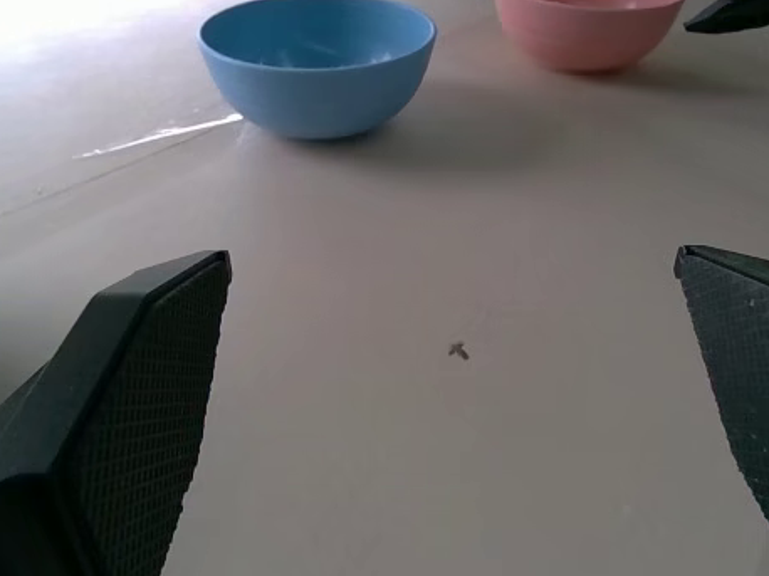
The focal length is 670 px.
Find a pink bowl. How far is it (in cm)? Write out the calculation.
Position in the image: (580, 15)
Opposite edges: (499, 15), (675, 15)
Size in the image = 675 - 499 = 176 px
Physical size ≈ 11.3 cm
Distance from the camera = focal length × physical size / size in the image = 670 × 11.3 / 176 = 43.0 cm
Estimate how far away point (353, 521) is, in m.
0.185
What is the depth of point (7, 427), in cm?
6.1
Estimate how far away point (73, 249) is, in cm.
29.4
